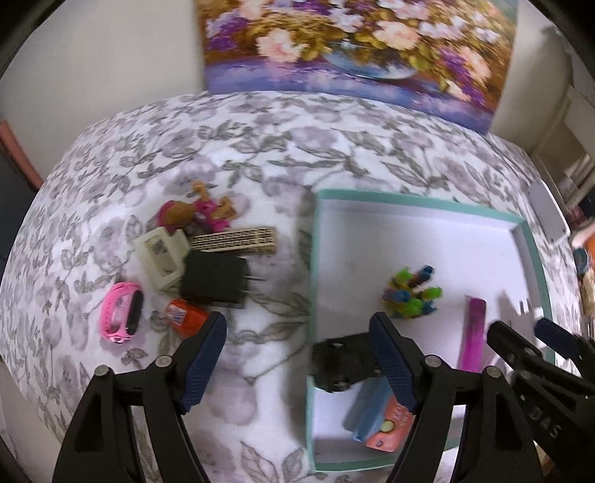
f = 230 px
Answer this for the image: the spot at (220, 293) closer to the camera than the brown-pink toy located at (199, 214)? Format: JSON Answer: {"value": true}
Quick one: depth of the black adapter located at (216, 282) (centimeters)? Roughly is fine. Format: JSON Answer: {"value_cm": 17}
How far away does the cream holder located at (162, 256) sit from the point where this was shot (centimeters)? Roughly is fine. Format: JSON Answer: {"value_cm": 18}
i need the depth for the spot at (375, 167)
Report lengths in centimeters. Roughly is fine. Format: JSON Answer: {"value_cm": 26}
What is the depth value of the patterned block located at (237, 241) (centimeters)? Roughly is fine. Format: JSON Answer: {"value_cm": 20}
how far between the patterned block located at (237, 241) and the cream holder located at (162, 256)
Report lengths in centimeters. Roughly is fine. Format: JSON Answer: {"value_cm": 7}
Estimate depth: the spot at (355, 296). Report lengths in centimeters. Roughly is fine. Format: JSON Answer: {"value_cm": 19}
Along the viewing direction, how far away is the spot at (190, 369) (centimeters)? Roughly is fine. Format: JSON Answer: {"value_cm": 7}
